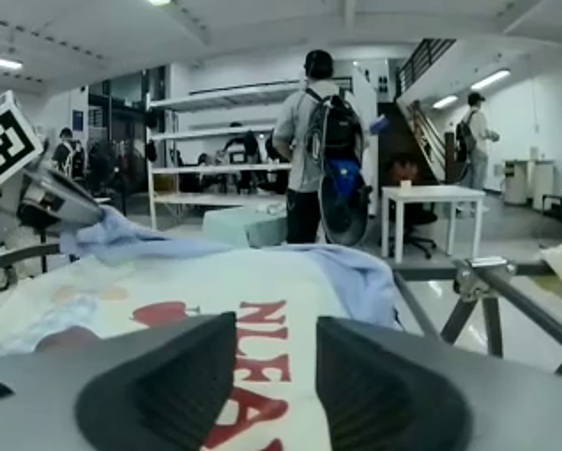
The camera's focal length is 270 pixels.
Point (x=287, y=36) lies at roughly 282.1 centimeters from the camera.
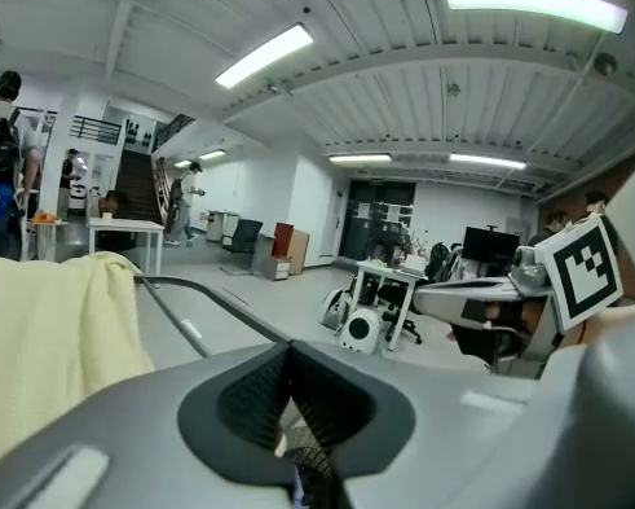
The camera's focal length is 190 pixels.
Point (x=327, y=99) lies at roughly 235.5 centimeters from the camera.
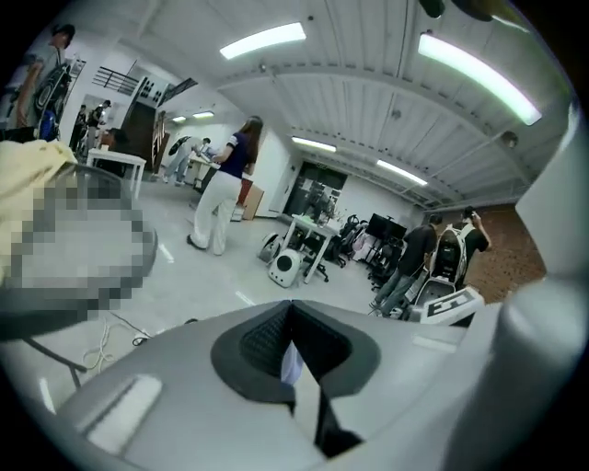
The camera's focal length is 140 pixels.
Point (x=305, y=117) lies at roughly 271.5 centimeters from the camera.
